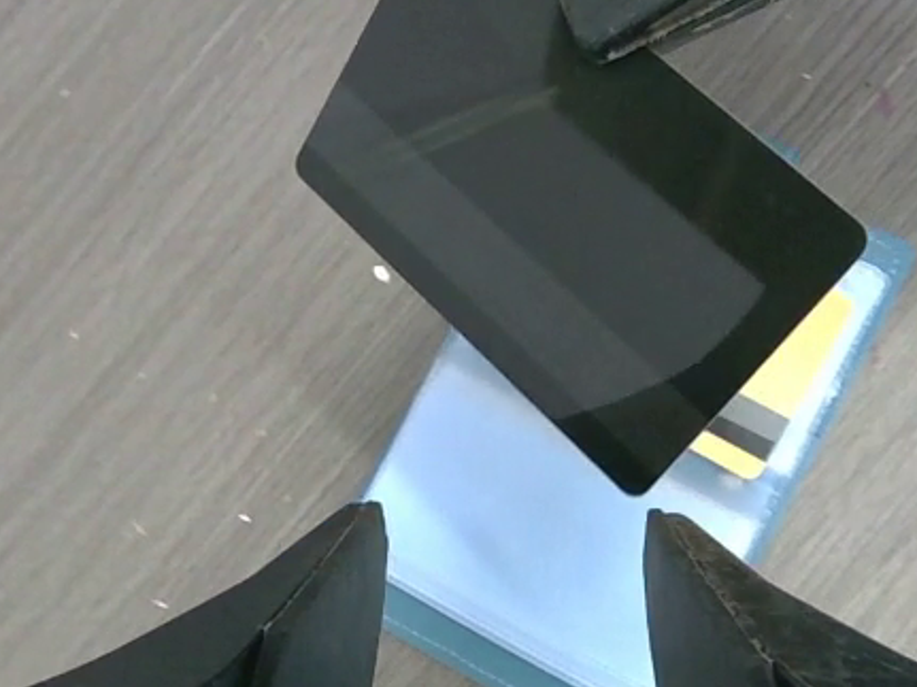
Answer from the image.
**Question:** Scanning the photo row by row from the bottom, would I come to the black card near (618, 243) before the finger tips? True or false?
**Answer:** false

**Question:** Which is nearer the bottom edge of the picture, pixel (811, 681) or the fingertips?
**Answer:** pixel (811, 681)

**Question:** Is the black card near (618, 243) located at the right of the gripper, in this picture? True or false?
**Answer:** true

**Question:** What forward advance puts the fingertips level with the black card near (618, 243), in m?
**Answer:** around 0.026 m

